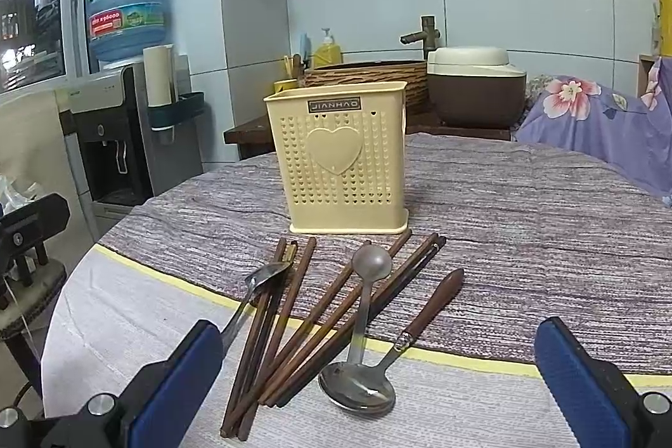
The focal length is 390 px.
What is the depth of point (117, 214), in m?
1.026
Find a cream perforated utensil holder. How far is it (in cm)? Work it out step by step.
Position in the image: (340, 137)
Edge pixels: (278, 158), (403, 157)
Size in pixels = sqrt((403 - 278)**2 + (158 - 157)**2) = 125 px
True size ~ 13.1 cm
Distance from the camera = focal length * true size / size in pixels = 390 * 13.1 / 125 = 40.9 cm
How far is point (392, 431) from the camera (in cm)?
19.6
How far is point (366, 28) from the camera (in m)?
1.281
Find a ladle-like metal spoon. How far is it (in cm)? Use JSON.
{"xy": [361, 389], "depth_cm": 20.5}
